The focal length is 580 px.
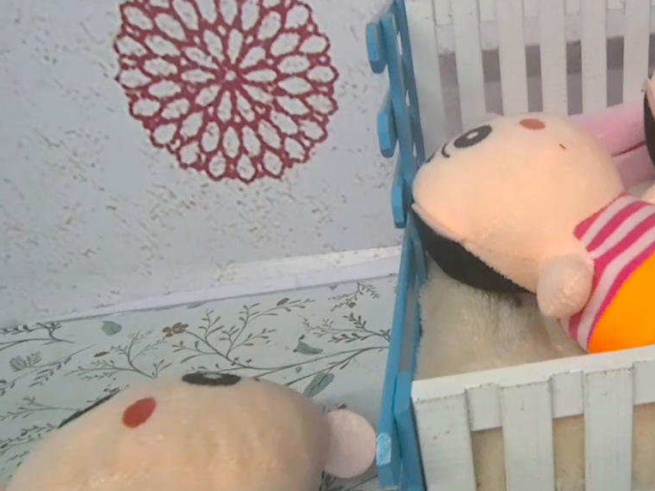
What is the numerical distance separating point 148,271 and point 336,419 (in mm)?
353

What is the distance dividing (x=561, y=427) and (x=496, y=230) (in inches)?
3.66

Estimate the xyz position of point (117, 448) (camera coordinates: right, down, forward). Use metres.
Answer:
(-0.069, 0.067, 0.242)

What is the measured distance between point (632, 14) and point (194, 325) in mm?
404

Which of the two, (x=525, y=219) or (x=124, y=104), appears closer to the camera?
(x=525, y=219)

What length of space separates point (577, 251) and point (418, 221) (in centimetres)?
8.8

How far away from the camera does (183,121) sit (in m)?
0.54

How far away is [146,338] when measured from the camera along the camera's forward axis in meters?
0.51

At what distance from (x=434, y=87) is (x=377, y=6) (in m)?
0.10

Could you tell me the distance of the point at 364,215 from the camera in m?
0.55

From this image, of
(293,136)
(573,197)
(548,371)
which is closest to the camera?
(548,371)

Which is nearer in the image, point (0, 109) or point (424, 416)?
point (424, 416)

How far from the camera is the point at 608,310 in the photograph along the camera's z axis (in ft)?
0.75

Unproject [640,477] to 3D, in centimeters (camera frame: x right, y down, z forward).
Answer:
(12.5, 9.0, 21.1)

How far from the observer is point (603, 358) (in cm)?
19.8

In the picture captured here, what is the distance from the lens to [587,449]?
206 millimetres

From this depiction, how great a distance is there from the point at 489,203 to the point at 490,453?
107 mm

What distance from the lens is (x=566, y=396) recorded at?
0.20 metres

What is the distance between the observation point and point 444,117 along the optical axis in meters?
0.43

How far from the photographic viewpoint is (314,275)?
0.56 meters

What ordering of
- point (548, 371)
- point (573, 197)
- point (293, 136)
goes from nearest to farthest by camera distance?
point (548, 371) < point (573, 197) < point (293, 136)

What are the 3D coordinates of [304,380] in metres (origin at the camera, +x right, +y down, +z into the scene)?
(-0.010, 0.084, 0.413)

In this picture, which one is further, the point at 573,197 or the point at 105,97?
the point at 105,97
